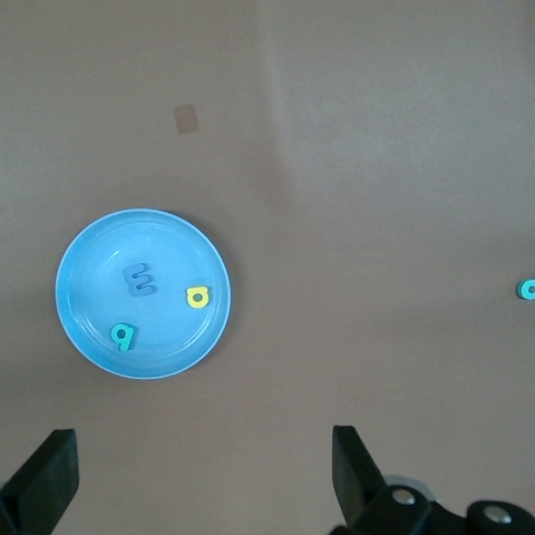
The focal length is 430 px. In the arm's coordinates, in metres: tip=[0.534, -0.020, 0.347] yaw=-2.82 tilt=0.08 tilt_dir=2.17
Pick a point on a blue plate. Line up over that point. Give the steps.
Blue plate: at (143, 287)
Spot straight below the gripper: (218, 277)
Offset right in the image: about -0.089 m
Offset up in the image: about -0.011 m
Image right, in the arm's axes = (cos(yaw), sin(yaw)) = (cos(-2.82), sin(-2.82)) = (-0.949, -0.316)
Image up, in the arm's axes = (-sin(yaw), cos(yaw)) = (0.316, -0.949)
Move = offset right * image right + offset up * image up = -0.089 * (-0.949, -0.316) + (-0.011) * (0.316, -0.949) = (0.081, 0.039) m
Target = tip + move = (0.534, -0.020) + (0.081, 0.039) = (0.615, 0.019) m
Distance to move = sqrt(0.081^2 + 0.039^2) = 0.090 m
Lined up to begin with (within 0.02 m)? 0.090 >= 0.02, so no
